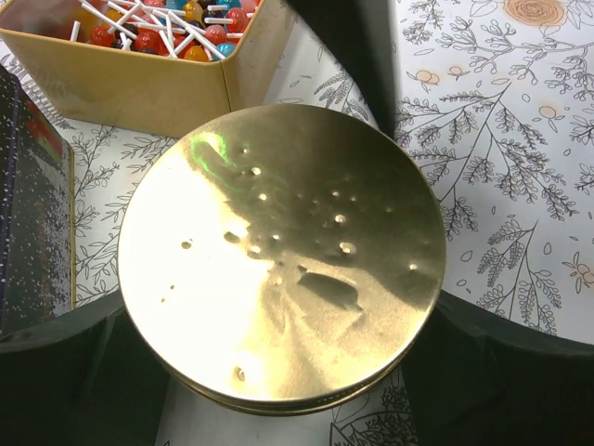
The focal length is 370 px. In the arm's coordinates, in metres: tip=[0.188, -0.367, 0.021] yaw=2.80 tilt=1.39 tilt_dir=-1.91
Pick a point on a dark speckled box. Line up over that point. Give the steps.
Dark speckled box: pixel (28, 186)
Spot straight below the gripper: (286, 270)
Error right in the picture ≈ -0.098 m
Error up in the picture ≈ 0.021 m
Picture right, in the arm's axes = (cos(yaw), sin(yaw)) = (cos(2.80), sin(2.80)) = (-0.942, 0.335)
Picture up, in the arm's axes = (-sin(yaw), cos(yaw)) = (-0.335, -0.942)
Move = error right × picture right + error up × picture up = -0.098 × (-0.942, 0.335) + 0.021 × (-0.335, -0.942) = (0.085, -0.053) m
Goal = tip + move = (0.188, -0.367) + (0.085, -0.053) = (0.273, -0.420) m
Length of the move = √(0.085² + (-0.053)²) = 0.100 m
Lined up before moving (within 0.02 m)? 0.100 ≥ 0.02, so no
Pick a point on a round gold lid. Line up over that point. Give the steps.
Round gold lid: pixel (279, 261)
Spot straight below the gripper: (286, 270)
Error right in the picture ≈ -0.001 m
Error up in the picture ≈ -0.022 m (measured parallel to the ground, though from here the point appears above the landing spot)
Picture right, in the arm's axes = (cos(yaw), sin(yaw)) = (cos(2.80), sin(2.80)) = (-0.942, 0.335)
Picture up, in the arm's axes = (-sin(yaw), cos(yaw)) = (-0.335, -0.942)
Move = error right × picture right + error up × picture up = -0.001 × (-0.942, 0.335) + (-0.022) × (-0.335, -0.942) = (0.008, 0.020) m
Goal = tip + move = (0.188, -0.367) + (0.008, 0.020) = (0.196, -0.347) m
Length of the move = √(0.008² + 0.020²) = 0.022 m
Lined up before moving (within 0.02 m)? 0.022 ≥ 0.02, so no
